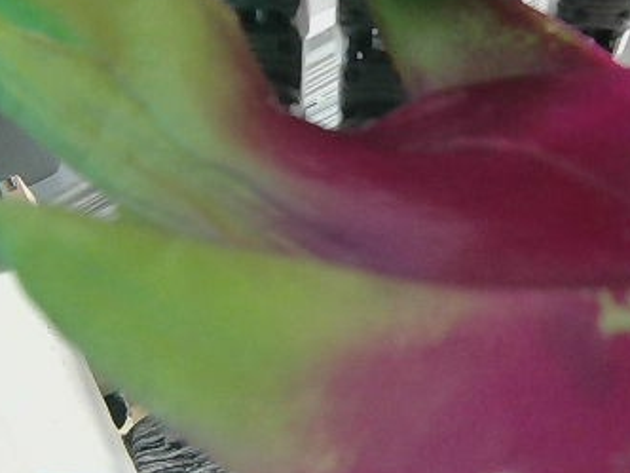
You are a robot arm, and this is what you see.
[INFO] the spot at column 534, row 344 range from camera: 8.1 centimetres
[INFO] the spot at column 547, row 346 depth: 8.1 centimetres
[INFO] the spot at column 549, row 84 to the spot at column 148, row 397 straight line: 5.4 centimetres
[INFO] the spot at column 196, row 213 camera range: 9.3 centimetres
